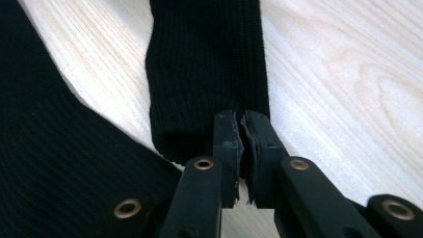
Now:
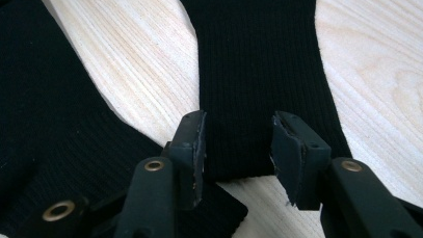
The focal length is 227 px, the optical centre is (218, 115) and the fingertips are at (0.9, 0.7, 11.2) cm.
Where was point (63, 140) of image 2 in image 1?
[18, 123]
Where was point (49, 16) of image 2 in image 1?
out of view
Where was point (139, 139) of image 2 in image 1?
[99, 123]
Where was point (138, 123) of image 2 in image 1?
[101, 107]
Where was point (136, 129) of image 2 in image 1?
[98, 114]
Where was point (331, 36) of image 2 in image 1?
[300, 27]
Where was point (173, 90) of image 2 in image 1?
[138, 75]
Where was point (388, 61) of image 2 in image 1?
[353, 54]
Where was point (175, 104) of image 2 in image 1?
[139, 89]
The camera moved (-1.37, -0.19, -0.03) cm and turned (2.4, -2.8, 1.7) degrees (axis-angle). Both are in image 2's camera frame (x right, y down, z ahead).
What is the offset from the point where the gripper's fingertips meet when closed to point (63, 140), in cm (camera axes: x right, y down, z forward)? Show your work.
Same point in image 1: (18, 123)
Lens distortion: small
With the camera's turn undone = (18, 123) rotated by (-2.4, 2.8, -1.7) degrees = (37, 138)
Shift in x = 37 - 63 = -26 px
Pixels from centre = 37 - 218 = -181 px
Depth = (focal length · move right - pixels from centre · move ahead) / shift = (227 · (-1.37) - (-181) · (-0.03)) / (-26) = (-310.99 - 5.43) / (-26) = -316.42 / (-26) = 12.2 cm
Right of the camera = (x - centre x) · depth / focal length = (63 - 218) · 12.2 / 227 = -8.3 cm
Down from the camera = (y - centre y) · depth / focal length = (140 - 115) · 12.2 / 227 = 1.3 cm
Offset = (right, down, depth) - fingertips = (-8.3, 1.3, 12.2) - (0.9, 0.7, 11.2) = (-9.2, 0.6, 1.0) cm
Would closing now pinch that exact spot? no
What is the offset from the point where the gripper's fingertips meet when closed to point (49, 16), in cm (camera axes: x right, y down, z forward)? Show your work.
Same point in image 1: out of view, so can't triangulate
Estimated depth ≈ 15.4 cm
Right of the camera ≈ -11.6 cm
Down from the camera ≈ -6.8 cm
Offset = (right, down, depth) - fingertips = (-11.6, -6.8, 15.4) - (0.9, 0.7, 11.2) = (-12.5, -7.5, 4.2) cm
Would closing now pinch that exact spot? no
